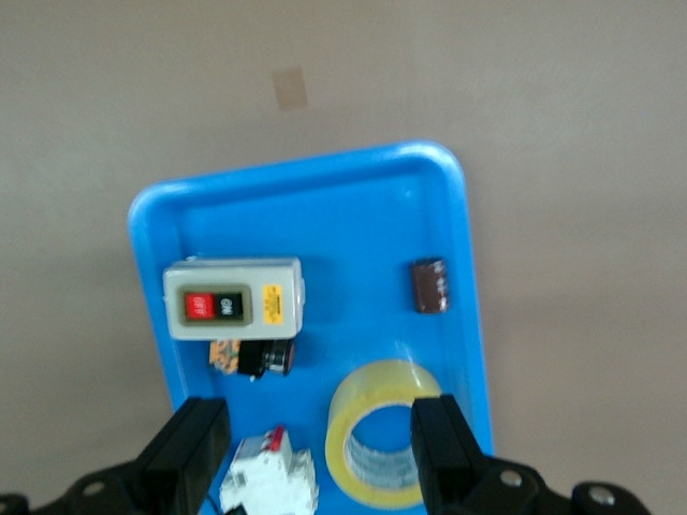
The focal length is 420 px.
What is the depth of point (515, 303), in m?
0.365
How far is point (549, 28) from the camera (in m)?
0.325
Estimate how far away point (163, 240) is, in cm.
33.7
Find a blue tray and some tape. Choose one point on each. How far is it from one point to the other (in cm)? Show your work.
Blue tray: at (359, 214), depth ≈ 35.0 cm
Tape: at (378, 477), depth ≈ 35.7 cm
Difference in the image plane ≈ 22.7 cm
Depth difference = 35.7 − 35.0 = 0.7 cm
Total distance = √(difference in the image plane² + depth difference²) = √(22.7² + 0.7²) = 22.7 cm
